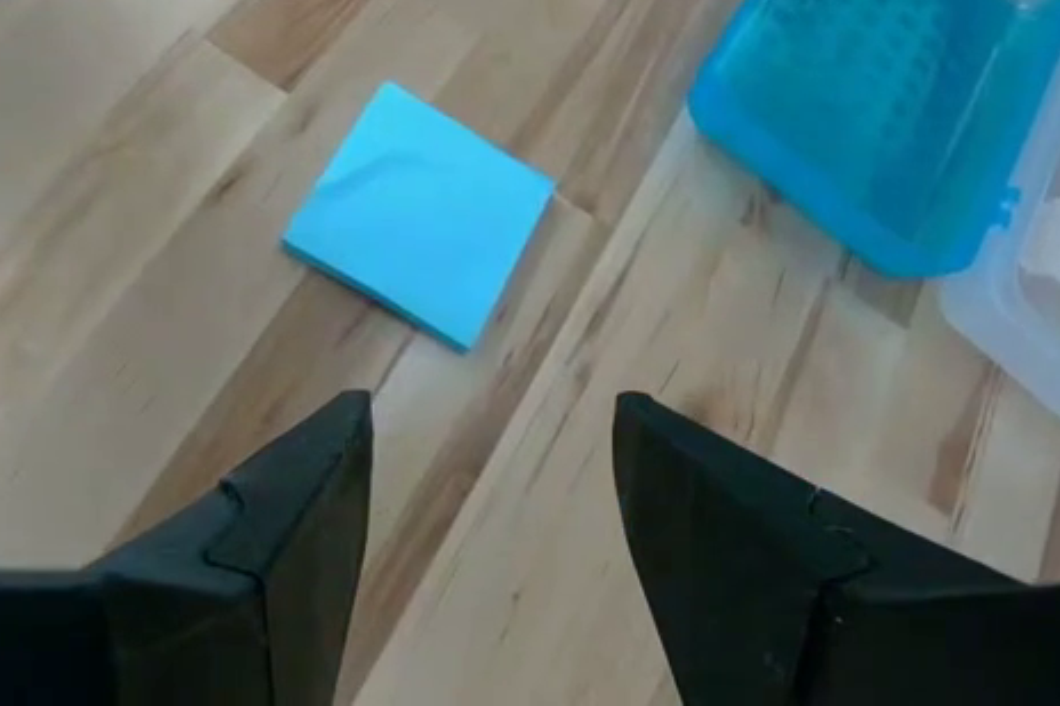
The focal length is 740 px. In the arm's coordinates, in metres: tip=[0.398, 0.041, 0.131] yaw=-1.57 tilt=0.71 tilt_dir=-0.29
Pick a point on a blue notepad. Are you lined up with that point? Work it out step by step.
Blue notepad: at (416, 222)
Going straight down, the gripper lands at: (366, 498)
Error right in the picture ≈ 0.015 m
Error up in the picture ≈ 0.096 m
Picture right, in the arm's axes = (cos(yaw), sin(yaw)) = (cos(-1.57), sin(-1.57)) = (0.001, -1.000)
Picture up, in the arm's axes = (-sin(yaw), cos(yaw)) = (1.000, 0.001)
Move = error right * picture right + error up * picture up = 0.015 * (0.001, -1.000) + 0.096 * (1.000, 0.001) = (0.096, -0.015) m
Goal = tip + move = (0.398, 0.041) + (0.096, -0.015) = (0.494, 0.026) m
Distance to move = sqrt(0.096^2 + (-0.015)^2) = 0.097 m
Lined up (within 0.02 m)? 0.097 >= 0.02, so no
